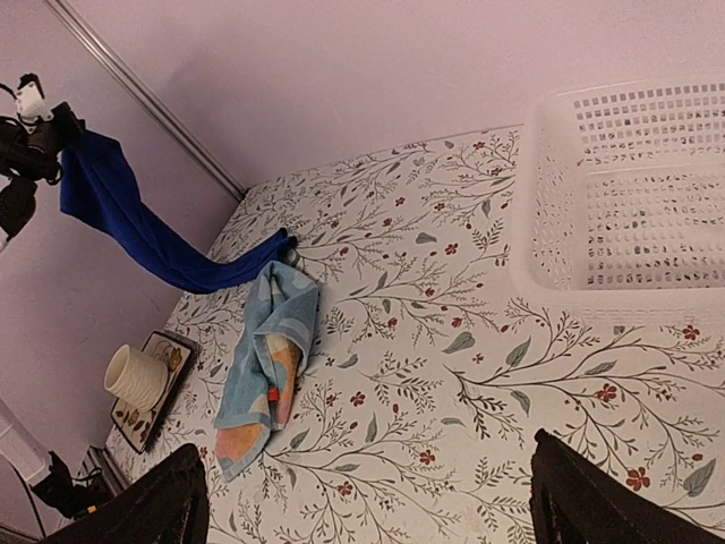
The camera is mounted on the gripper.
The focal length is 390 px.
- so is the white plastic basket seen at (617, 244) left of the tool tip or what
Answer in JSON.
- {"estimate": false}
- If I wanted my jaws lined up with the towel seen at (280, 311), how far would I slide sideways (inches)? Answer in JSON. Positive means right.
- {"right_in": -4.1}
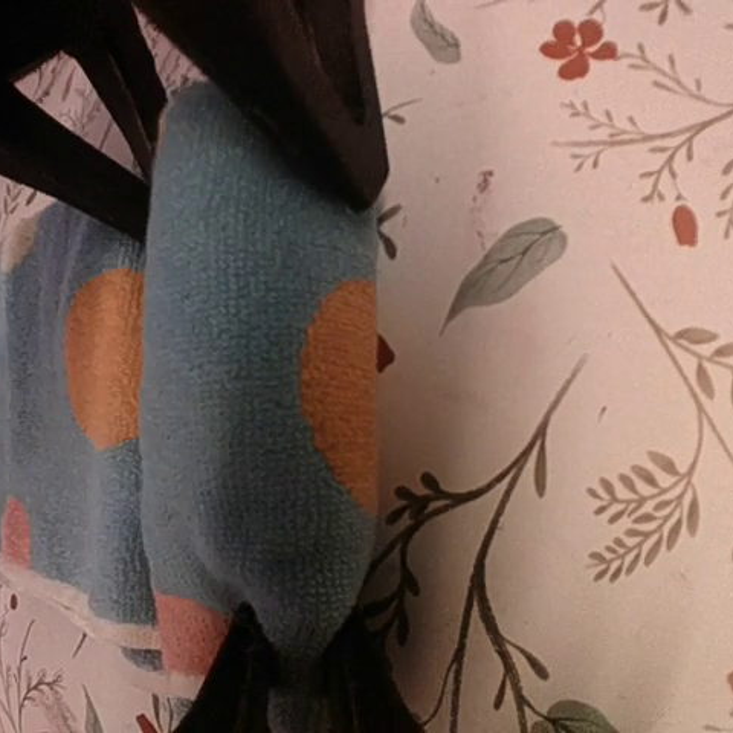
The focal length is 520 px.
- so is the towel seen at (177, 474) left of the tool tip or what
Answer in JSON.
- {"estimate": true}
